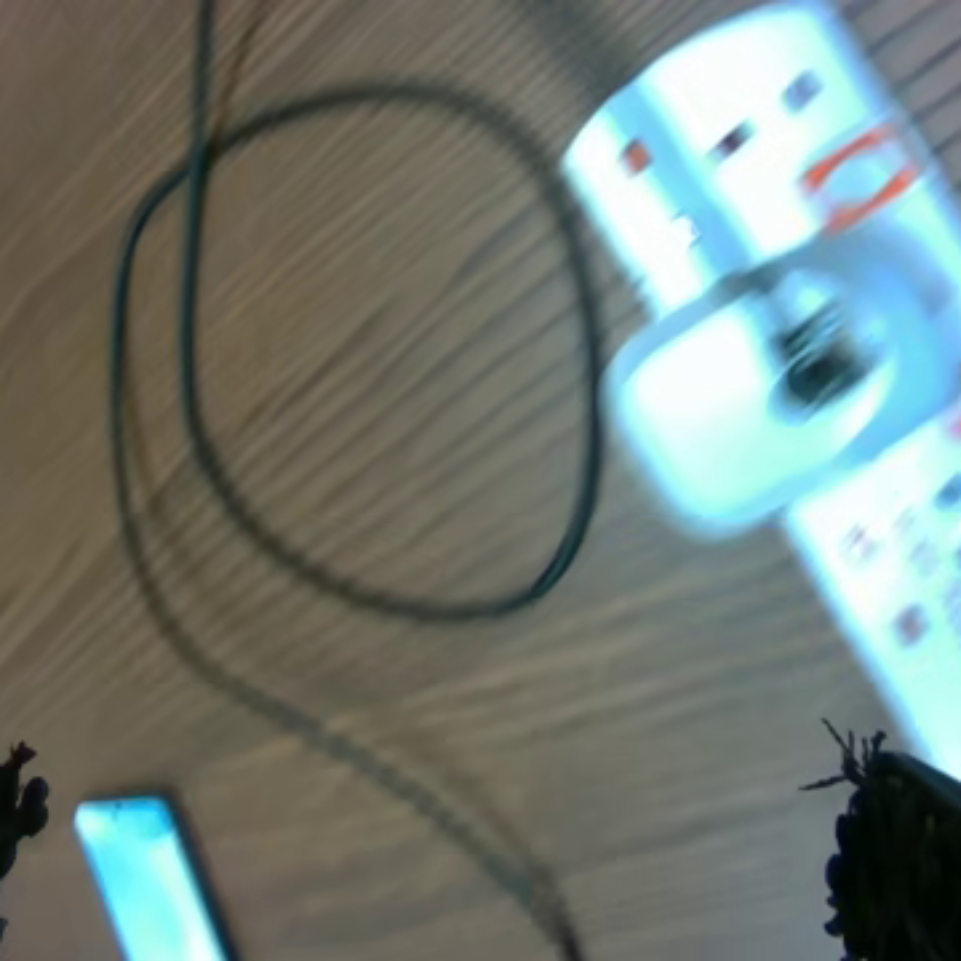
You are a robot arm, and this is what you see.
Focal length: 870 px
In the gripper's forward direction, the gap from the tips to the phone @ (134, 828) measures 228 mm.
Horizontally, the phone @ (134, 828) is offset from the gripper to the left.
